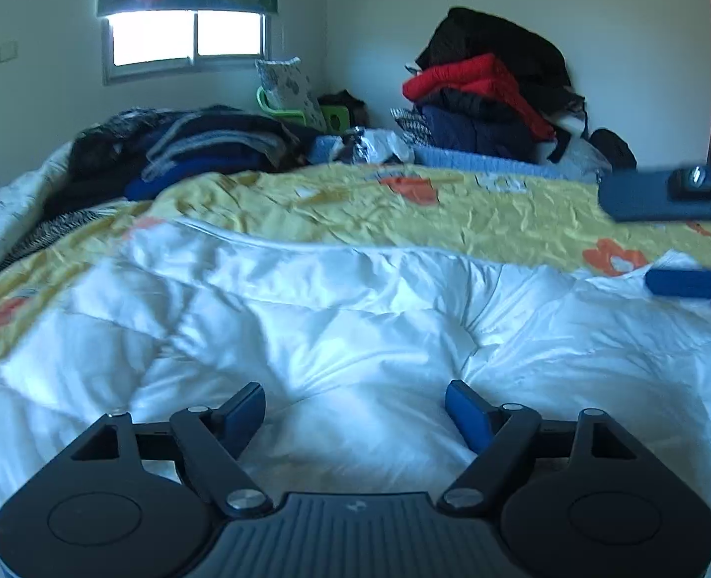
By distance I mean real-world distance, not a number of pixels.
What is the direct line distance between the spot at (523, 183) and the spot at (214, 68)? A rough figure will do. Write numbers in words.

Six feet

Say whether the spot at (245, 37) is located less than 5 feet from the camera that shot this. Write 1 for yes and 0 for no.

0

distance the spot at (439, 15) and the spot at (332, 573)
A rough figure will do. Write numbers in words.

Eight feet

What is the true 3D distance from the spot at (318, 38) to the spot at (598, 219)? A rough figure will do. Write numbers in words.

Nine feet

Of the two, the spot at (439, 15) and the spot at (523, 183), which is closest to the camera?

The spot at (523, 183)

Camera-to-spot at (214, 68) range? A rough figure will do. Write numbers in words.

Six feet

